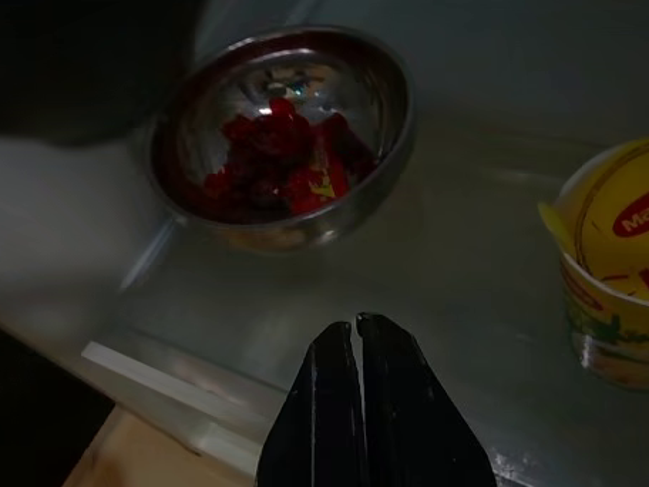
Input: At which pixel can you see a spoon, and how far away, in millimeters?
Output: I can't spot any spoon.
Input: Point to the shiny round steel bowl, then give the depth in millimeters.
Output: (x=279, y=137), 400 millimetres
